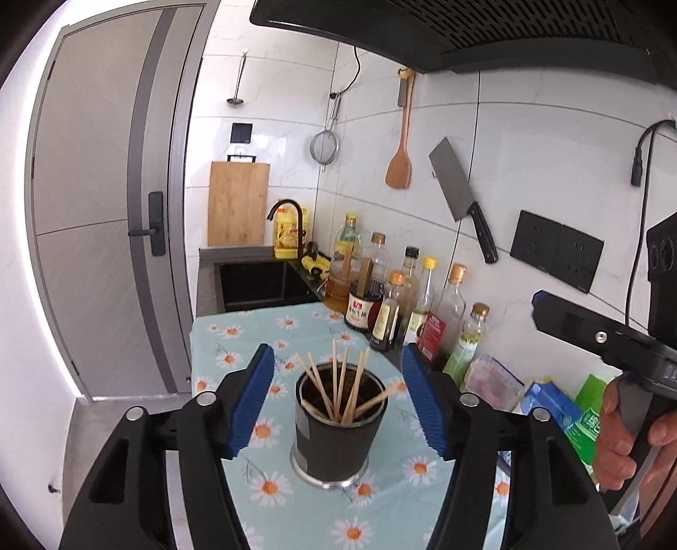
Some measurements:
**Question:** Give the depth of point [539, 418] relative to the camera. Use m.
**Answer:** 0.061 m

**Question:** What's the camera depth reading for the daisy tablecloth seen at [262, 432]? Use m.
**Answer:** 0.367 m

**Question:** The glossy wall tiles seen at [529, 161] to the black chopstick cup seen at [334, 440], how far? Use m.
**Answer:** 0.525 m

**Question:** For the black chopstick cup seen at [334, 440] and the glossy wall tiles seen at [529, 161], whose distance to the camera is larger?
**Answer:** the glossy wall tiles

**Question:** What's the range from the camera to point [480, 228]? Use m.
**Answer:** 0.444 m

**Question:** what's the real distance the daisy tablecloth seen at [262, 432] to point [480, 228]
Use m.
**Answer:** 0.535 m

**Question:** Tell me if point [299, 153] is beyond 0.44 m from the camera. Answer yes or no.
**Answer:** yes

